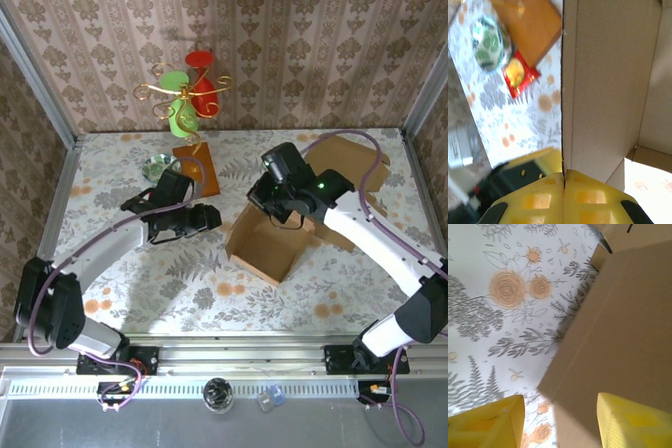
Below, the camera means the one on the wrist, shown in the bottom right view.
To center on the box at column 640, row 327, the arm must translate right.
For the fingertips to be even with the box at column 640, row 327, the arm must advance 7 cm.
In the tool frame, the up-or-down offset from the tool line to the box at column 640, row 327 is 1 cm up.
